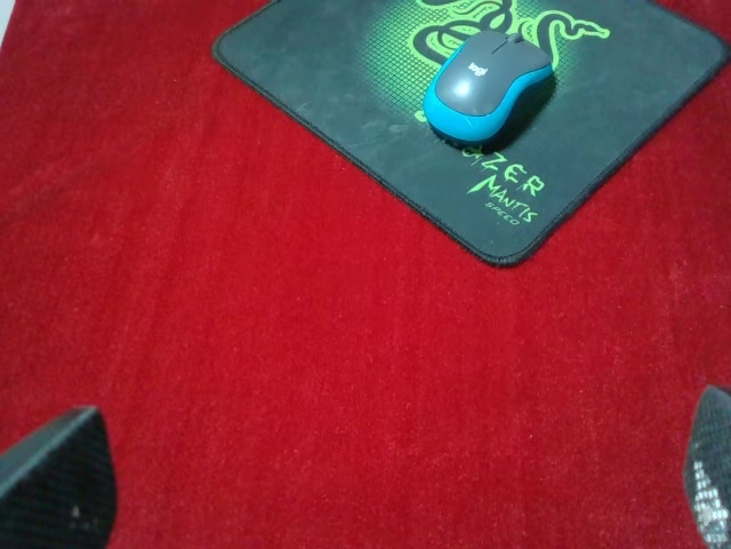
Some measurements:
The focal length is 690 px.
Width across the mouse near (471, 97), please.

That'd be about 2.0 inches.

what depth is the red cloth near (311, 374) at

14.6 inches.

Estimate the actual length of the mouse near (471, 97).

About 3.2 inches, I think.

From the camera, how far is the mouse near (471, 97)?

Depth: 16.5 inches.

